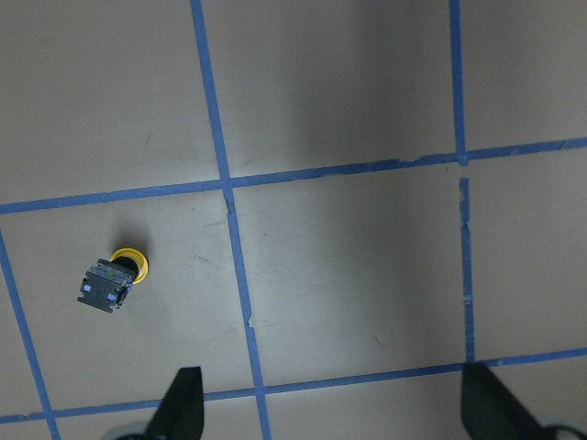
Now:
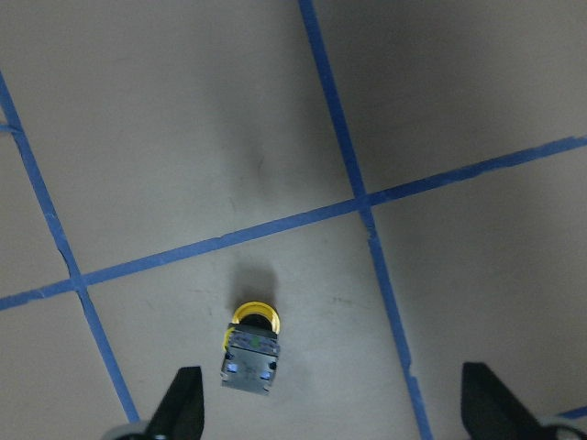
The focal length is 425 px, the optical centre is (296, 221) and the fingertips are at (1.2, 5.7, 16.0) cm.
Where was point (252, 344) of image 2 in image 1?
[107, 274]
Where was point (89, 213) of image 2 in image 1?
[5, 156]
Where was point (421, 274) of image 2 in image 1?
[266, 247]
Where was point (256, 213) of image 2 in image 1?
[139, 178]
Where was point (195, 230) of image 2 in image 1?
[89, 184]
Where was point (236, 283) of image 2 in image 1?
[117, 231]
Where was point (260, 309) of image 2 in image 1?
[133, 254]
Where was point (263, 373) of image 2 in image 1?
[109, 296]
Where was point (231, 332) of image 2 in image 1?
[96, 264]
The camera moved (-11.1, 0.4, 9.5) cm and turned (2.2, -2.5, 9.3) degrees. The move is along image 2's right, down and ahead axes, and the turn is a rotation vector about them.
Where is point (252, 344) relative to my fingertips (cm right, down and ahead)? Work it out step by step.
Match in image 1: (107, 274)
Lens distortion: small
With the camera's turn undone = (107, 274) rotated by (-2.2, 2.5, -9.3) degrees = (140, 318)
Parallax in x = 140 − 252 = -112 px
Pixels from centre = 140 − 296 = -156 px
Depth = (focal length × move right − pixels from centre × move ahead) ÷ parallax = (425 × (-11.1) − (-156) × 9.5) ÷ (-112) = (-4717.5 − (-1482)) ÷ (-112) = -3235.5 ÷ (-112) = 28.9 cm
Right of the camera = (x − centre x) × depth ÷ focal length = (252 − 296) × 28.9 ÷ 425 = -3.0 cm
Down from the camera = (y − centre y) × depth ÷ focal length = (344 − 221) × 28.9 ÷ 425 = 8.4 cm
Offset = (right, down, depth) − fingertips = (-3.0, 8.4, 28.9) − (1.2, 5.7, 16.0) = (-4.2, 2.7, 12.9) cm
Would closing now pinch that exact spot? no
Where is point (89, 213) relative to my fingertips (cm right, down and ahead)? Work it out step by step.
Match in image 1: (5, 156)
Lens distortion: small
With the camera's turn undone = (5, 156) rotated by (-2.2, 2.5, -9.3) degrees = (27, 219)
Parallax in x = 27 − 89 = -62 px
Pixels from centre = 27 − 296 = -269 px
Depth = (focal length × move right − pixels from centre × move ahead) ÷ parallax = (425 × (-11.1) − (-269) × 9.5) ÷ (-62) = (-4717.5 − (-2555.5)) ÷ (-62) = -2162 ÷ (-62) = 34.9 cm
Right of the camera = (x − centre x) × depth ÷ focal length = (89 − 296) × 34.9 ÷ 425 = -17.0 cm
Down from the camera = (y − centre y) × depth ÷ focal length = (213 − 221) × 34.9 ÷ 425 = -0.7 cm
Offset = (right, down, depth) − fingertips = (-17.0, -0.7, 34.9) − (1.2, 5.7, 16.0) = (-18.2, -6.4, 18.9) cm
Would closing now pinch that exact spot? no
